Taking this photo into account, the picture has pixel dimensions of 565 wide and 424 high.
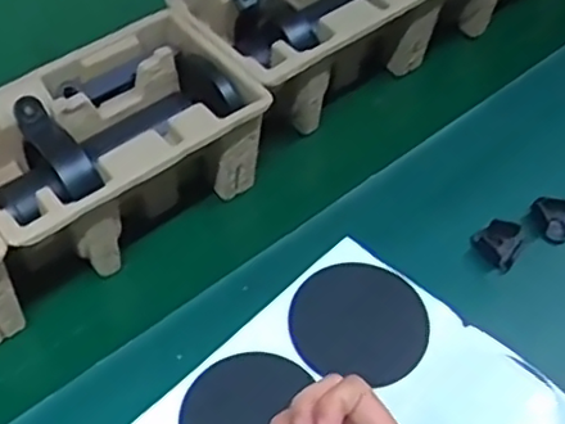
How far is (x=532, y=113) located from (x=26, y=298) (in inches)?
20.69

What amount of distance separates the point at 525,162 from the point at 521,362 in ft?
1.260

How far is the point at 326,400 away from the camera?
387mm

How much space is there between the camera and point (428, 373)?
20.18 inches

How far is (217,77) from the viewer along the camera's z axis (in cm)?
59.9

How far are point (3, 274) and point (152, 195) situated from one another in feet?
0.437

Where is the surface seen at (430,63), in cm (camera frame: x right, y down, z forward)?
(15.2, -15.2, 77.8)

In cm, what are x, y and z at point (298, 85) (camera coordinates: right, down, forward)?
(1.4, -10.8, 64.2)

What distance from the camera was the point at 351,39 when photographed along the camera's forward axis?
0.643 meters

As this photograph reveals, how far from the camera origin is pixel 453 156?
81.9cm

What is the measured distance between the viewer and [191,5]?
66.4cm

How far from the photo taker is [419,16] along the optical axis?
2.296 ft

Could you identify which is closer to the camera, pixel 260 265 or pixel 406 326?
pixel 406 326

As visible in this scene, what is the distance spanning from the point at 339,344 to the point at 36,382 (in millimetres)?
274

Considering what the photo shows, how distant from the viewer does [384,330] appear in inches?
20.30

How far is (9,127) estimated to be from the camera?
1.864 ft

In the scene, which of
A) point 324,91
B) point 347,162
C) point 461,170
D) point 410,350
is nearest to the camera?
point 410,350

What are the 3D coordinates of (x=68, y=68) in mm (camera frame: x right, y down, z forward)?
(-171, -114, 594)

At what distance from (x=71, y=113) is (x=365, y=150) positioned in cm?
31.0

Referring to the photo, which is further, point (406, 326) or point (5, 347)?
point (5, 347)

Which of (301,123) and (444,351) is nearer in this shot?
(444,351)

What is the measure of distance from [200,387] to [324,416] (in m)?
0.123

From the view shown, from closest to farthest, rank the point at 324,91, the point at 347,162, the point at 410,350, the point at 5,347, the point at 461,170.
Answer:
1. the point at 410,350
2. the point at 5,347
3. the point at 324,91
4. the point at 347,162
5. the point at 461,170
